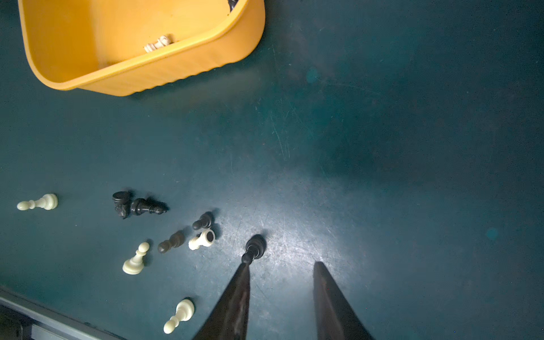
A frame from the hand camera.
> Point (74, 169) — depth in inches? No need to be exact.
11
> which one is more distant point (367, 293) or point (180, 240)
point (180, 240)
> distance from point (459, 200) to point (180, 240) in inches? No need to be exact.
12
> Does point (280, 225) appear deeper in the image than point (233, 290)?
yes
